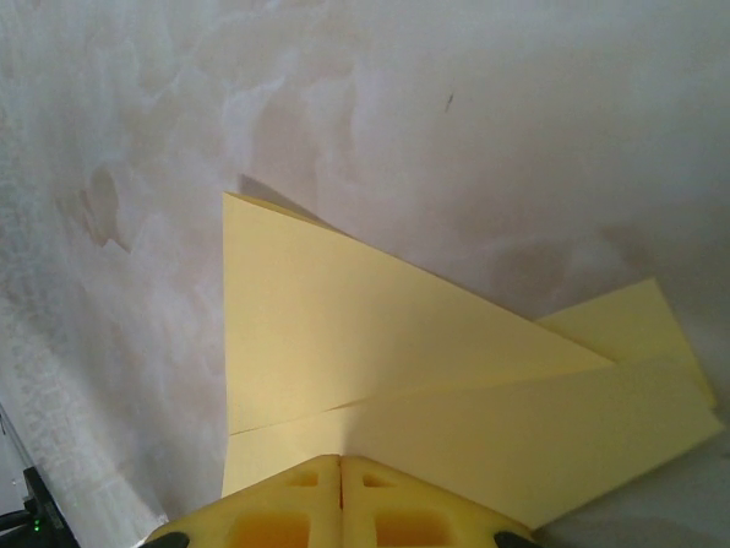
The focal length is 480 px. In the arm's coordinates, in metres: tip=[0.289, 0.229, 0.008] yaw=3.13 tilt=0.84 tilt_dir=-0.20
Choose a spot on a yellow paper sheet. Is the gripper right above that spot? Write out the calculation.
Yellow paper sheet: pixel (627, 325)
Spot straight below the gripper: (348, 477)
Offset right in the picture: about 0.042 m
Offset up in the picture: about 0.043 m
Picture right, in the arm's axes = (cos(yaw), sin(yaw)) = (cos(3.13), sin(3.13)) = (-1.000, 0.012)
Picture up, in the arm's axes = (-sin(yaw), cos(yaw)) = (-0.012, -1.000)
Move = offset right * picture right + offset up * picture up = 0.042 * (-1.000, 0.012) + 0.043 * (-0.012, -1.000) = (-0.043, -0.042) m
Goal = tip + move = (0.289, 0.229) + (-0.043, -0.042) = (0.246, 0.187) m
Distance to move = sqrt((-0.043)^2 + (-0.042)^2) = 0.060 m
Lined up (within 0.02 m)? 0.060 >= 0.02, so no
